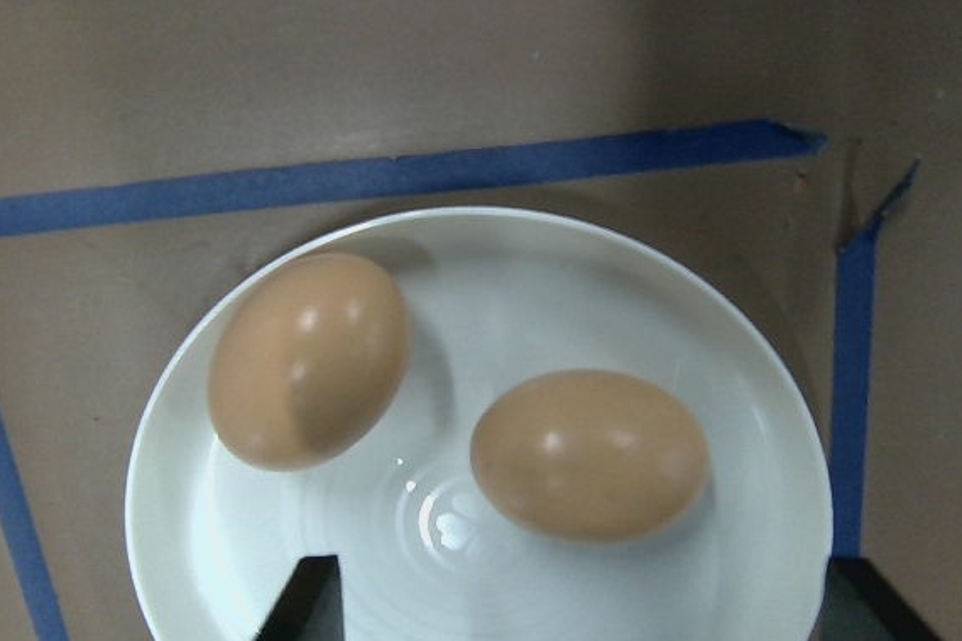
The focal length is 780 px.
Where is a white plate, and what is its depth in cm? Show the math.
Location: (749, 591)
Endpoints: (129, 466), (825, 466)
Span in pixels = 825 − 129 = 696 px
Actual span ≈ 17.5 cm
Distance from the camera = focal length × actual span ÷ span in pixels = 780 × 17.5 ÷ 696 = 19.6 cm
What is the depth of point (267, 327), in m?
0.171
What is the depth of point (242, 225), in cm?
19.8
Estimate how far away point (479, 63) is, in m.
0.186
